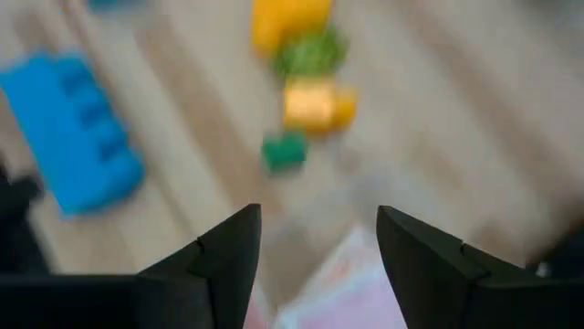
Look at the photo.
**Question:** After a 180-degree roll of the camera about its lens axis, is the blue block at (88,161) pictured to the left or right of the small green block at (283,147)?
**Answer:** right

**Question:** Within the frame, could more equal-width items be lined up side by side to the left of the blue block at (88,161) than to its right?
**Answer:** no

